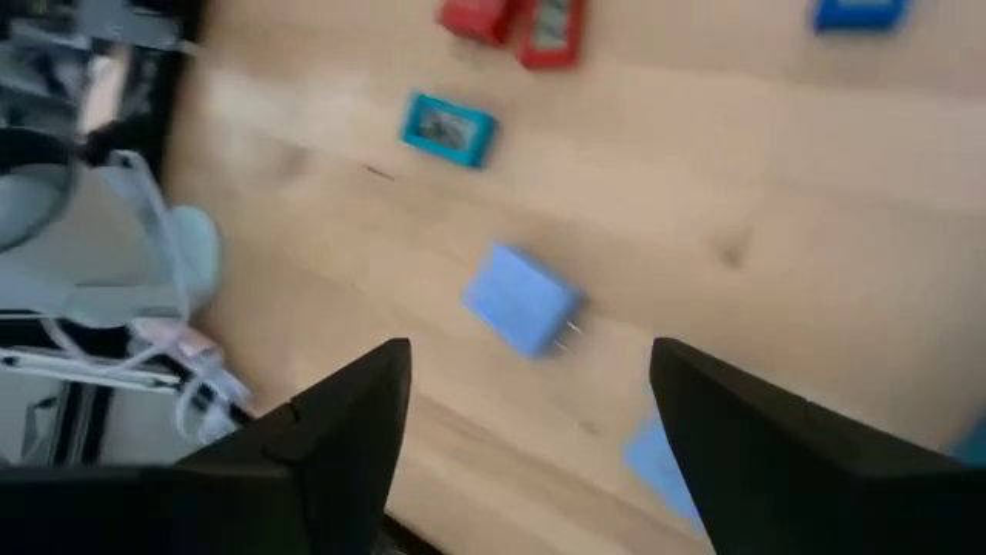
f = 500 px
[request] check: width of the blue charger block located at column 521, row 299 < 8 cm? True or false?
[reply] true
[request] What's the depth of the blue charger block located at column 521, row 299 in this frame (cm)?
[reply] 28 cm
